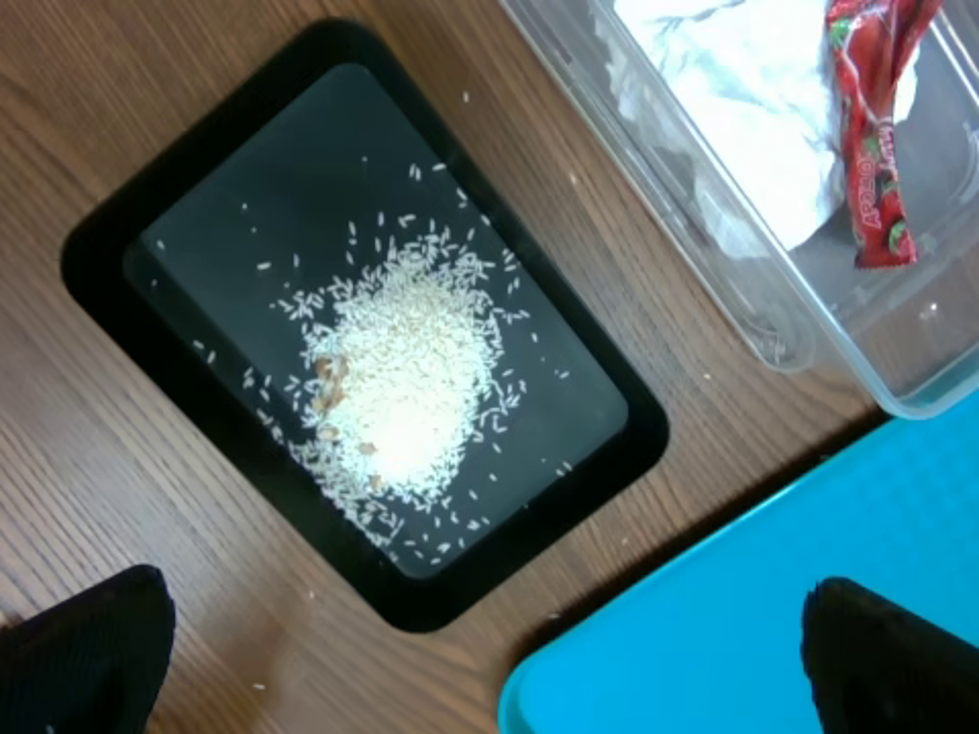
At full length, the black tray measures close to 296 mm.
